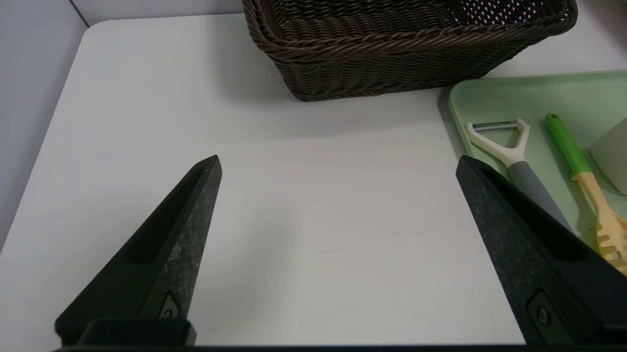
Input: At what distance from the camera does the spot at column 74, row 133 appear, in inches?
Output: It's about 12.9 in away.
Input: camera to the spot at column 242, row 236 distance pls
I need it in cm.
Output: I'd say 27.6 cm.
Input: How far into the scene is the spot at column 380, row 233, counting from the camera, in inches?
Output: About 11.0 in.
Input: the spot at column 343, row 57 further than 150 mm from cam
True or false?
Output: true
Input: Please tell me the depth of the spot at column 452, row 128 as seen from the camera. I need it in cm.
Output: Around 33.7 cm.
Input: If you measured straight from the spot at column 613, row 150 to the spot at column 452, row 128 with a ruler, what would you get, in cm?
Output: About 14.3 cm, straight-line.
